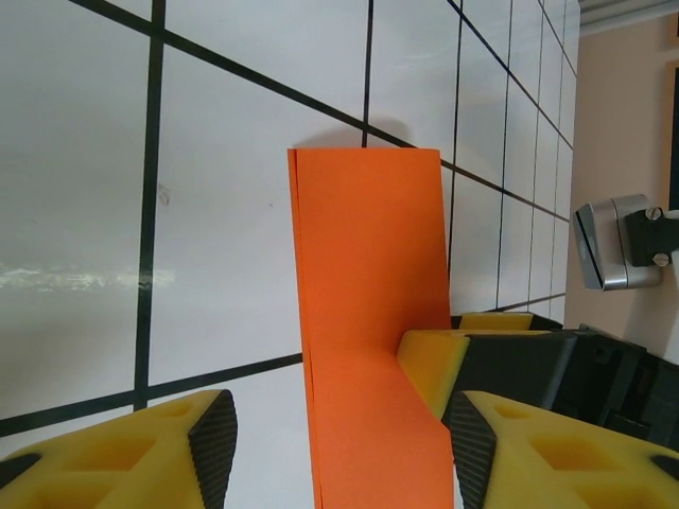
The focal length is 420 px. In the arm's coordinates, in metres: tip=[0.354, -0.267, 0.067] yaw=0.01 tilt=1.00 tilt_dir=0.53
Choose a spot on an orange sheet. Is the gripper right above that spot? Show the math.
Orange sheet: at (366, 204)
Spot straight below the gripper: (194, 365)
Gap right in the picture ≈ 0.076 m
Gap up in the picture ≈ 0.054 m
Picture right, in the arm's axes = (cos(yaw), sin(yaw)) = (cos(0.01), sin(0.01)) = (1.000, 0.010)
Picture up, in the arm's axes = (-sin(yaw), cos(yaw)) = (-0.010, 1.000)
Move = gap right · picture right + gap up · picture up = 0.076 · (1.000, 0.010) + 0.054 · (-0.010, 1.000) = (0.075, 0.055) m
Goal = tip + move = (0.354, -0.267) + (0.075, 0.055) = (0.429, -0.212) m
Length of the move = √(0.075² + 0.055²) = 0.093 m
Lined up (within 0.02 m)? 0.093 ≥ 0.02, so no
